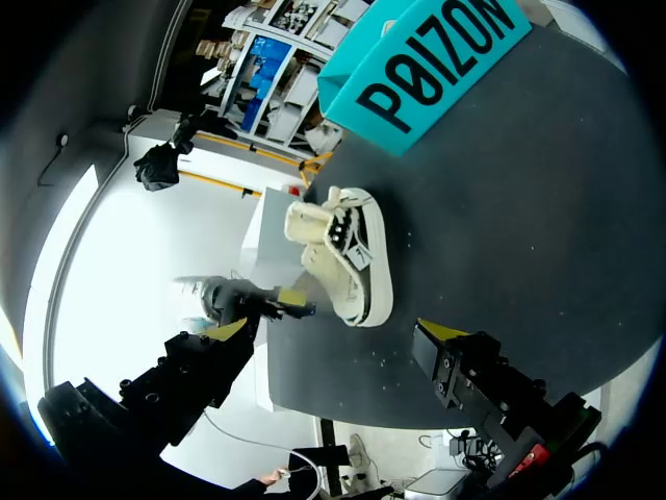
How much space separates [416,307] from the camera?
26.3 cm

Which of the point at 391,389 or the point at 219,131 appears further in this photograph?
the point at 219,131

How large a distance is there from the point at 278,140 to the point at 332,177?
6.698 feet

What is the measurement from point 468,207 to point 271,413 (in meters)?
1.76

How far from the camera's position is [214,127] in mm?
1637

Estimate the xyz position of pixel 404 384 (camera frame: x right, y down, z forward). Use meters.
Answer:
(0.095, 0.183, 0.239)

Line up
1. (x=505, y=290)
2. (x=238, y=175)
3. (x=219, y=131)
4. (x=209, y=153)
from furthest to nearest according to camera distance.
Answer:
1. (x=238, y=175)
2. (x=209, y=153)
3. (x=219, y=131)
4. (x=505, y=290)

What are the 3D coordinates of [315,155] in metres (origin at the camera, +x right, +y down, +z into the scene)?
(-0.210, -1.124, 2.556)

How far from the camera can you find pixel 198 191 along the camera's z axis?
1.72m

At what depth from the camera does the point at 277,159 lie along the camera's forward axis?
88.73 inches

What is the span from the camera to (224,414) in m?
1.08

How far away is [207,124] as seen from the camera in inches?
62.53

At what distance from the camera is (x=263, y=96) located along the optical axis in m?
1.74

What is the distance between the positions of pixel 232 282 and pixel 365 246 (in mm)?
234

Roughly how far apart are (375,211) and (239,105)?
293.9 cm

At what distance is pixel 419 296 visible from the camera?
0.26m

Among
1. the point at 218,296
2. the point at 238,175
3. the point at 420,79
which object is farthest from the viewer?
the point at 238,175

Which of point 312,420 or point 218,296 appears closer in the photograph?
point 218,296

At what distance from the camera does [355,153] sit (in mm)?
508

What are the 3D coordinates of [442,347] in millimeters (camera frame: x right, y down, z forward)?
(42, 38, 69)

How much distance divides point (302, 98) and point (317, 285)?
2.03 m

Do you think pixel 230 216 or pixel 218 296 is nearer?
pixel 218 296

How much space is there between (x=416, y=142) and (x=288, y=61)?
199.2 cm
